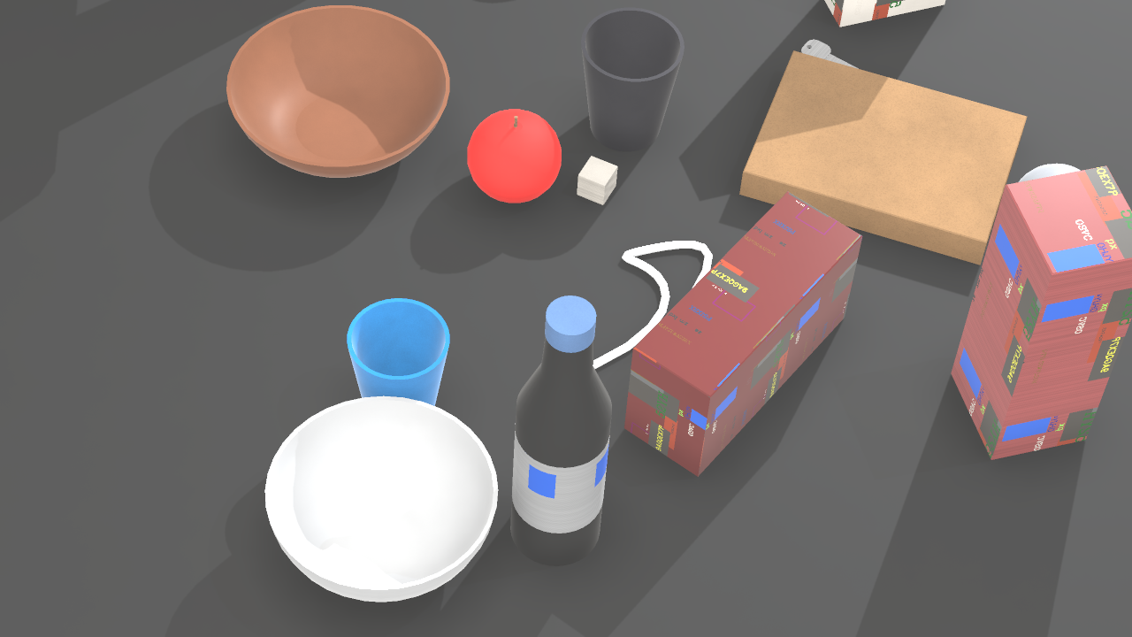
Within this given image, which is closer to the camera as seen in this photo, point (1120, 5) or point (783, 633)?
point (783, 633)

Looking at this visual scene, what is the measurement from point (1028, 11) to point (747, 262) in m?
0.44

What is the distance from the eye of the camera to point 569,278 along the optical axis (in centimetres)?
172.1

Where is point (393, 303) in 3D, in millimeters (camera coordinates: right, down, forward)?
(-116, -10, 1604)

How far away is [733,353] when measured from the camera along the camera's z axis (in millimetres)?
1568

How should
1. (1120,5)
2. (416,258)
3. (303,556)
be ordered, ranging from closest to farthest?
(303,556) → (416,258) → (1120,5)

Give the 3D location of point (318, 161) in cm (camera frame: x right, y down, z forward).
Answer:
(-18.5, -11.7, 177.3)

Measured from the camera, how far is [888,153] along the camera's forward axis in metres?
1.77

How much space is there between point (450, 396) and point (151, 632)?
0.881 ft

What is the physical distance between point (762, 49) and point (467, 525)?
0.52 meters

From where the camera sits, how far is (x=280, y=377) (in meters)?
1.66

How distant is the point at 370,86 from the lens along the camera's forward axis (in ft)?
5.97

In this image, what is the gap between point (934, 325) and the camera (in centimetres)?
170.9

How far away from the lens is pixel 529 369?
65.69 inches

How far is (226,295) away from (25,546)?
243 mm

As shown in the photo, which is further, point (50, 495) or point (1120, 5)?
point (1120, 5)

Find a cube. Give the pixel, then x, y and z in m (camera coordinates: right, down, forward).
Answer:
(597,180), at (0.023, -0.102, 1.751)

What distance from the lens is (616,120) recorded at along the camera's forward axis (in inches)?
69.56
